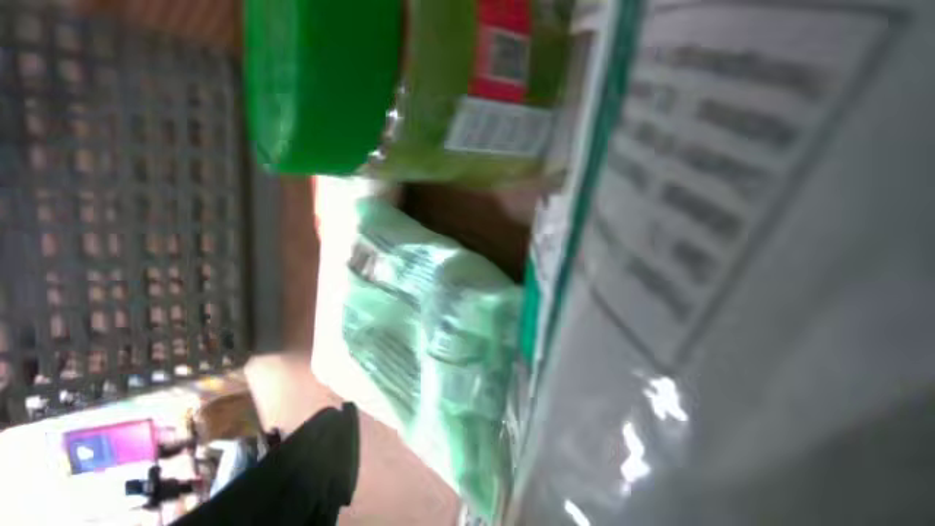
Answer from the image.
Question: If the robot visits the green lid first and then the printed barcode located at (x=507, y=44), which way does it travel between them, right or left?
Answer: right

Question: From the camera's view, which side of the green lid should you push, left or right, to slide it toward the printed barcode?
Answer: left

